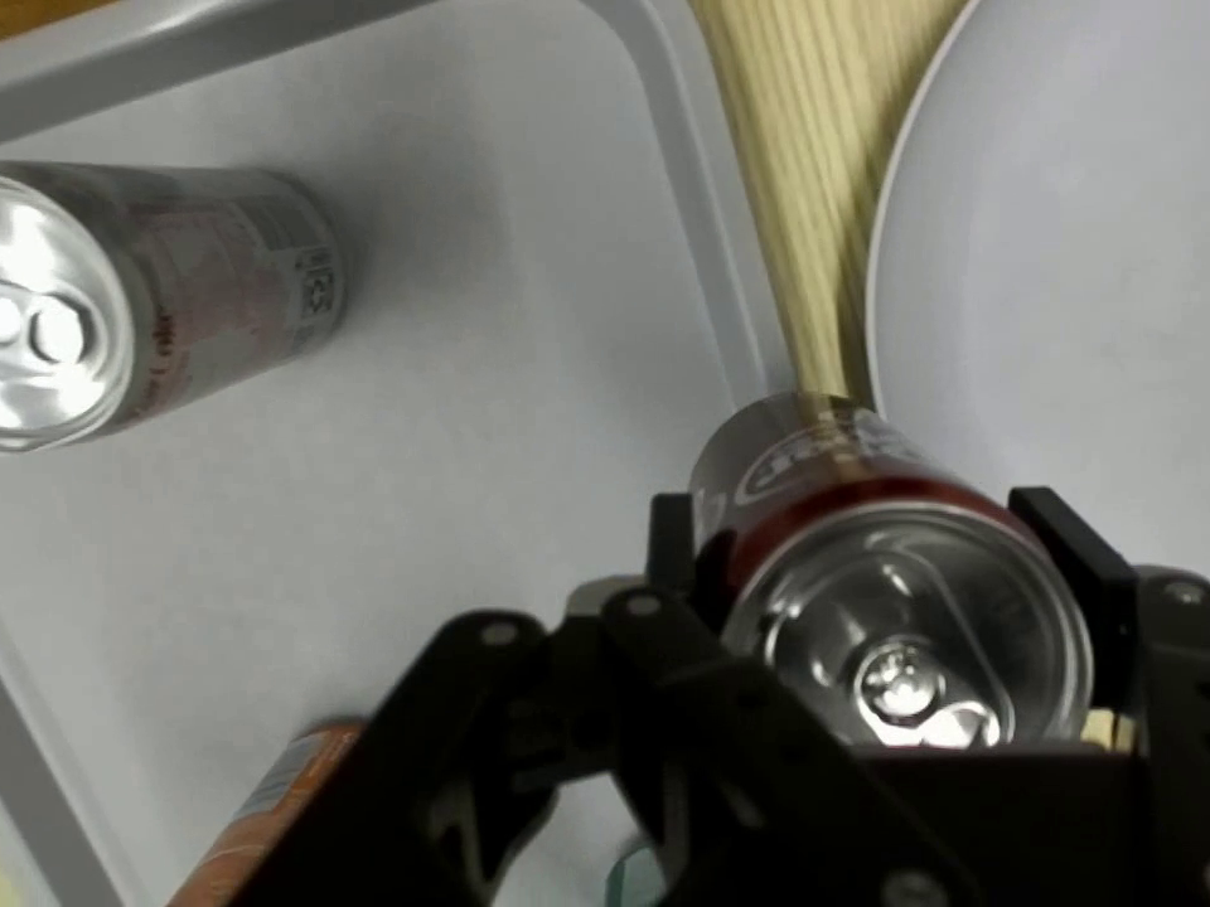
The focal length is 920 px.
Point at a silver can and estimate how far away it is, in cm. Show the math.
Position in the image: (219, 284)
Edge pixels: (107, 165), (107, 435)
Size in pixels = 435 − 165 = 270 px
Real size ≈ 5.6 cm
Distance from the camera = focal length × real size ÷ size in pixels = 920 × 5.6 ÷ 270 = 19.1 cm
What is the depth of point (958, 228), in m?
0.26
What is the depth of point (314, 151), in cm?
26.4
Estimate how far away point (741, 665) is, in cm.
10.0
